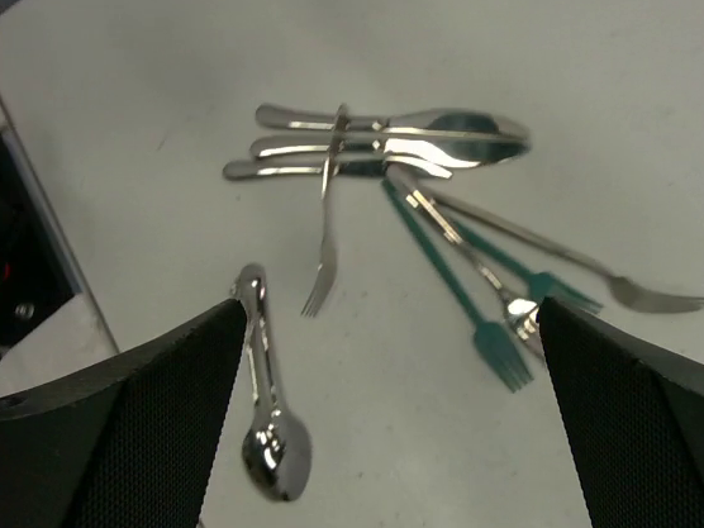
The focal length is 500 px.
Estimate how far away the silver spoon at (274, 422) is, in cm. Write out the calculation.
True span: about 14.8 cm
Edge pixels: (266, 288), (279, 499)
Span in the image = sqrt((279 - 266)^2 + (499 - 288)^2) = 211 px
Depth = focal length * true span / span in the image = 500 * 14.8 / 211 = 35.1 cm
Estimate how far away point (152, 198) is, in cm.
42.3
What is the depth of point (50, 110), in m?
0.472
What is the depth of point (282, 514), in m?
0.337
